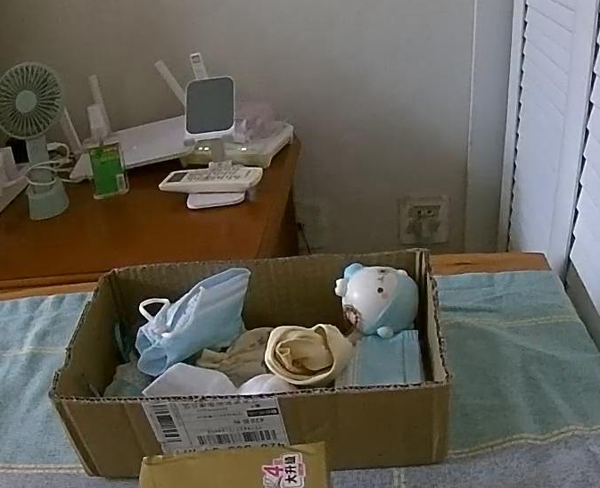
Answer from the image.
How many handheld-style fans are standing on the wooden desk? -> There is one fan on the desk.
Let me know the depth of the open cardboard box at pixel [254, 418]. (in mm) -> Roughly 347 mm.
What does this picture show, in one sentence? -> An open cardboard box holding face masks, rolled fabric and a small blue-and-white toy sits on a cloth-covered surface, with a wooden desk holding a small fan and other items behind it.
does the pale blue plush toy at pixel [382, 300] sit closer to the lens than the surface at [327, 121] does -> Yep.
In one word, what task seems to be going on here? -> Tidying
